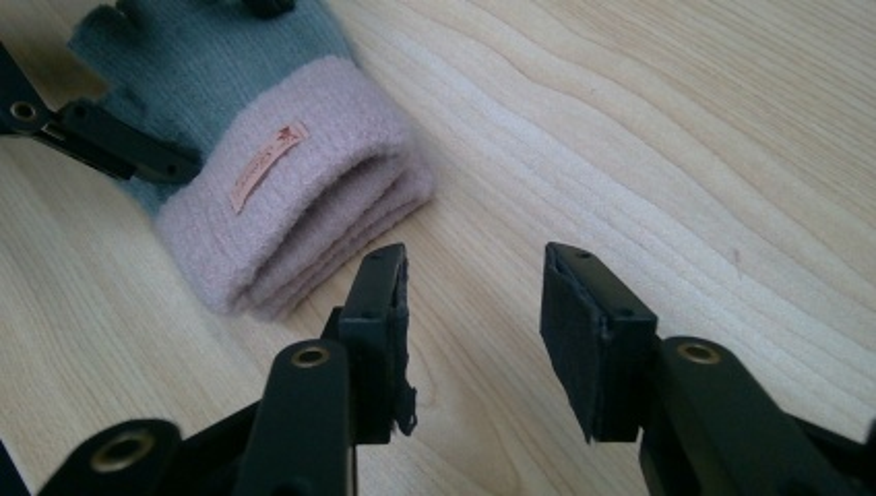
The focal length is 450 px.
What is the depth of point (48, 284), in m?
0.171
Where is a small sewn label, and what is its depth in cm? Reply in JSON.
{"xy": [290, 135], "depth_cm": 13.1}
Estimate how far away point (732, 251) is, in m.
0.147
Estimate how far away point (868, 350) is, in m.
0.135
